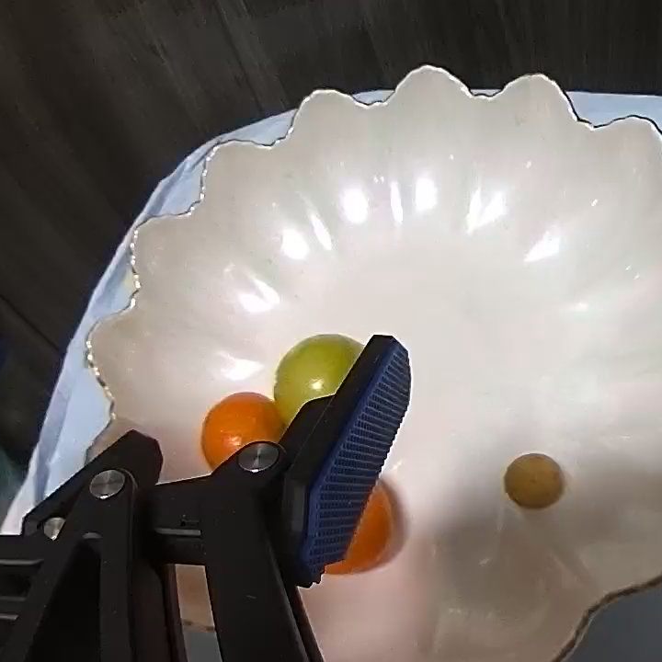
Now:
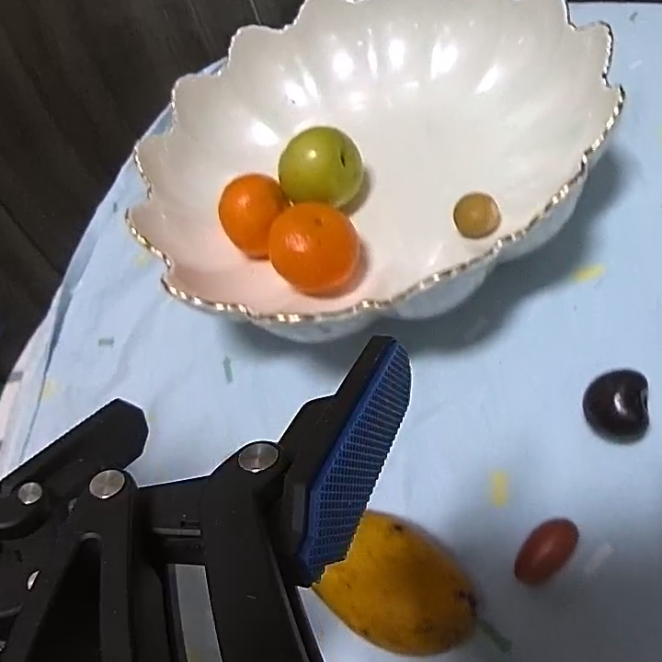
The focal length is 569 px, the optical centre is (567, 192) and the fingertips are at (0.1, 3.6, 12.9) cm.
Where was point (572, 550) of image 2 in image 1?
out of view
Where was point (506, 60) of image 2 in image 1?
[575, 216]
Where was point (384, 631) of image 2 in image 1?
out of view
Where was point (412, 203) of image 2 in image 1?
[455, 427]
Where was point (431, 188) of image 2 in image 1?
[479, 410]
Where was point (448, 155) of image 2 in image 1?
[497, 351]
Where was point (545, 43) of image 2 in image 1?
[631, 203]
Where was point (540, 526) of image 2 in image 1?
out of view
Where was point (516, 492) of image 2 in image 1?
out of view
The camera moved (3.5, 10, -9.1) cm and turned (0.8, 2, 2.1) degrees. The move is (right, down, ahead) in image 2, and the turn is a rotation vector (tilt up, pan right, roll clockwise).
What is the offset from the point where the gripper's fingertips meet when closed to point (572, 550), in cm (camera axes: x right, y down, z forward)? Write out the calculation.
Same point in image 1: out of view, so can't triangulate
Depth ≈ 18.0 cm
Right of the camera ≈ 0.2 cm
Down from the camera ≈ 13.2 cm
From the fingertips = (right, down, depth) - fingertips = (0.2, 13.2, 18.0) - (0.1, 3.6, 12.9) = (0.1, 9.6, 5.1) cm
Is that point where the fingertips would close? no
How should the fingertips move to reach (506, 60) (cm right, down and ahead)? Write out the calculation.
Same point in image 1: (575, 216)
Lens distortion: small
Without the rotation = (575, 216) rotated by (-0.8, -2, -2.1) degrees = (556, 224)
Parallax in y = 224 - 60 = 164 px
Pixels from centre = 224 - 192 = 32 px
Depth = (focal length · move down - pixels from centre · move ahead) / parallax = (569 · 10 - 32 · (-9.1)) / 164 = (5690 - (-291.2)) / 164 = 5981.2 / 164 = 36.5 cm
Right of the camera ≈ -4.0 cm
Down from the camera ≈ -8.7 cm
From the fingertips = (right, down, depth) - fingertips = (-4.0, -8.7, 36.5) - (0.1, 3.6, 12.9) = (-4.1, -12.3, 23.6) cm
Is that point where the fingertips would close? no
